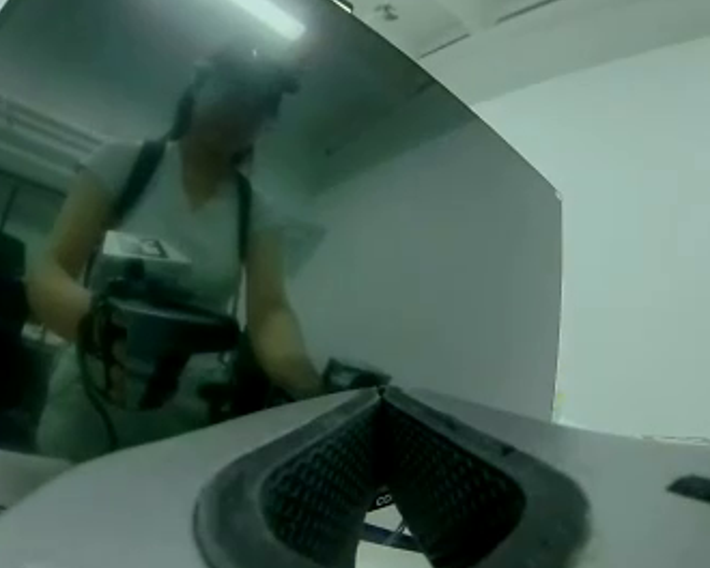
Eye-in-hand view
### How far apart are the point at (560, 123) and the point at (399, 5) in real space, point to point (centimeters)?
215.4 cm

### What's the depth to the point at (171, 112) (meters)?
0.137 m

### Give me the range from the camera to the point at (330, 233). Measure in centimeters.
19.9 cm

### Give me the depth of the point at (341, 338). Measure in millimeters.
207 mm

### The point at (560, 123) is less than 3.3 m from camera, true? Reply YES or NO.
YES

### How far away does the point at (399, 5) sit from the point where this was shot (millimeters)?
2436 mm

